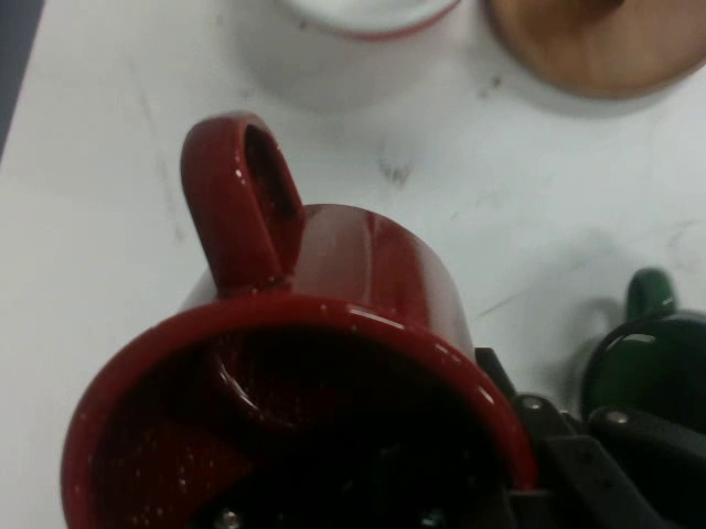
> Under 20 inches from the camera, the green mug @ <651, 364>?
Yes
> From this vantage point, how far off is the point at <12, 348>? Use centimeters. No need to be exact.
44 centimeters
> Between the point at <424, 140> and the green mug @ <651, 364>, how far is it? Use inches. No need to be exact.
8 inches
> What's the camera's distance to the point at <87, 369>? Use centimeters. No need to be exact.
44 centimeters
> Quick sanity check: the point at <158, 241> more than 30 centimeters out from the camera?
Yes
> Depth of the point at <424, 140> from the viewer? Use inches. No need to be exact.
17 inches
